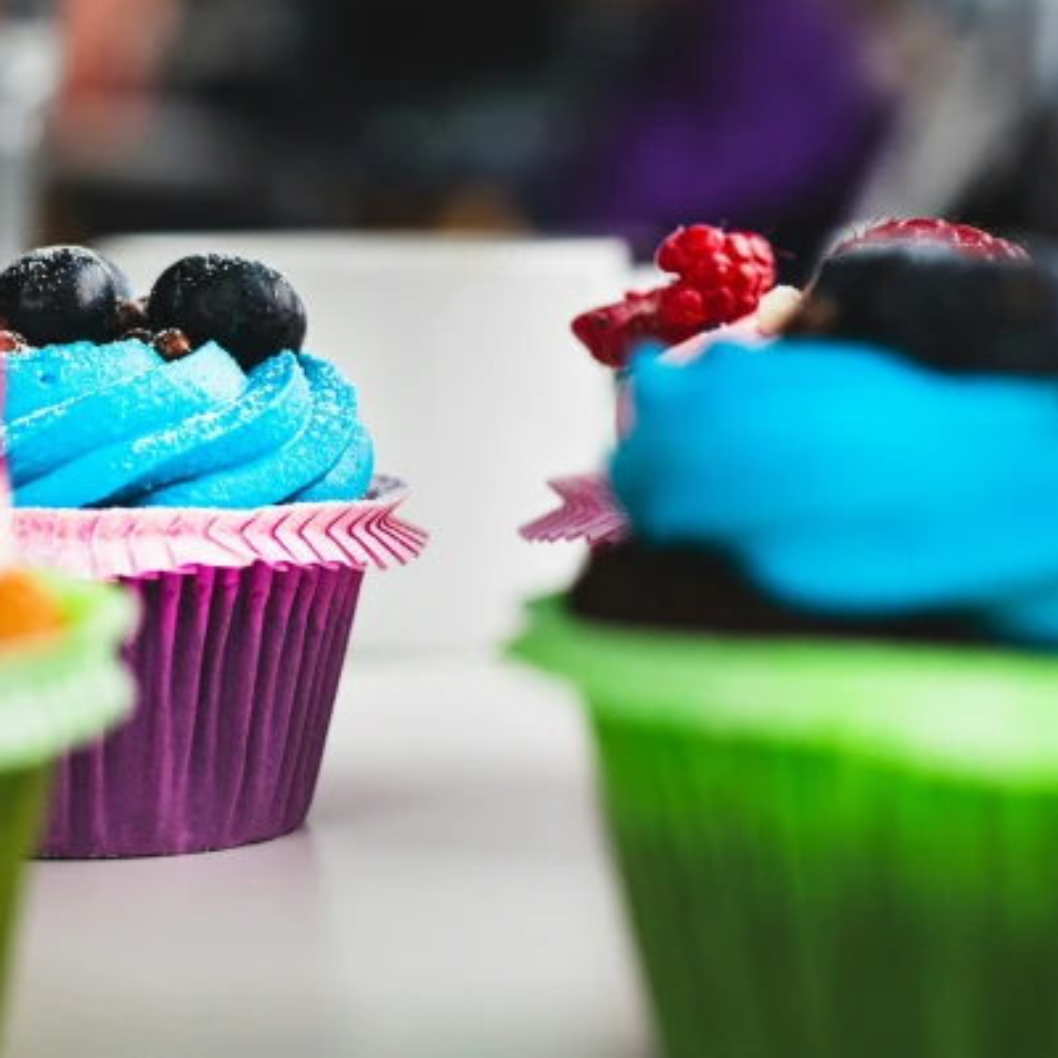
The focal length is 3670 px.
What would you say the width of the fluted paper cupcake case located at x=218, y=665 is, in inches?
2.1 inches or so.

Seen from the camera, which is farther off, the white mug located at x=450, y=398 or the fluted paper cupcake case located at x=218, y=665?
The white mug is the more distant one.

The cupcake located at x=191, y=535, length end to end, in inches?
It measures roughly 3.0 inches.

